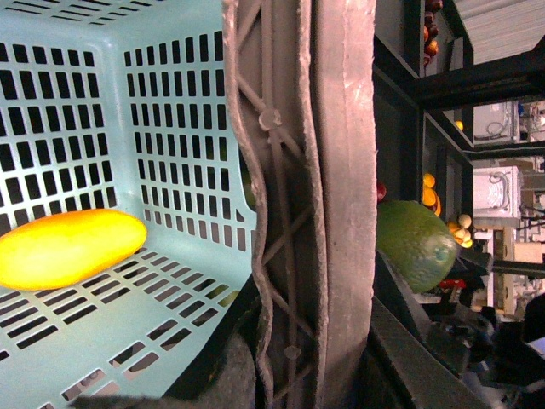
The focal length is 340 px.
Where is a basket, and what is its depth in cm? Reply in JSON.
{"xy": [114, 117], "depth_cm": 32.7}
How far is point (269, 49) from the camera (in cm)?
6.8
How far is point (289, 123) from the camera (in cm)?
7.2
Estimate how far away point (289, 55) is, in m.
0.069
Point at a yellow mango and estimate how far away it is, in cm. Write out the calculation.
Pixel: (57, 250)
Edge pixels: (63, 213), (78, 281)
Span in pixels = √((78 - 63)² + (281 - 213)²) = 70 px
Real span ≈ 5.9 cm
Depth = focal length × real span / span in pixels = 340 × 5.9 / 70 = 28.7 cm
